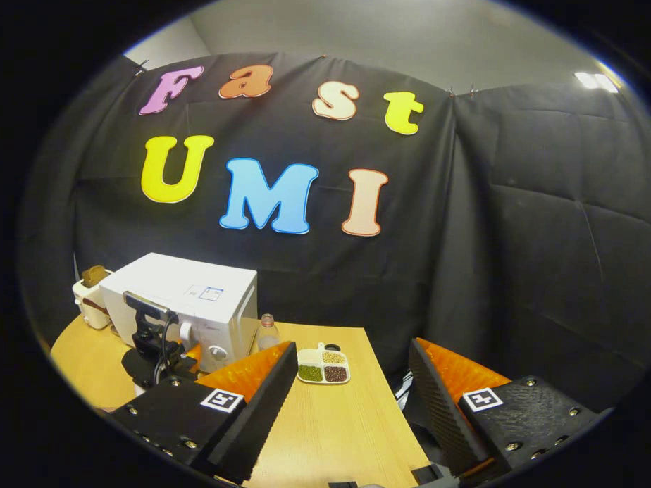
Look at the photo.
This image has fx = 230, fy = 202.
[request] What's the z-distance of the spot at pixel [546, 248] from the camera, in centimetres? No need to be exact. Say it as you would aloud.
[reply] Forty-four centimetres
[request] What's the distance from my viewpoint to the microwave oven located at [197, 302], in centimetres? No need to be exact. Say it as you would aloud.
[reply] Forty-five centimetres
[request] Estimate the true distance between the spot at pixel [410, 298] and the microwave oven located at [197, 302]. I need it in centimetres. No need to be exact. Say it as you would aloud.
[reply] Ninety centimetres
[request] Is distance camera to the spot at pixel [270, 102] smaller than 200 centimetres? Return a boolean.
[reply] True
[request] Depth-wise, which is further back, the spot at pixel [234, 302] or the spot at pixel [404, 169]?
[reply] The spot at pixel [404, 169]
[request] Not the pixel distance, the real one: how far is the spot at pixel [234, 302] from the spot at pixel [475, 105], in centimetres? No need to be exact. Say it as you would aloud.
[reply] One hundred twenty-nine centimetres
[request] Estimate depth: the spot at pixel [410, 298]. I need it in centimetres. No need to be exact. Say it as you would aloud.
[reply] Ninety-nine centimetres
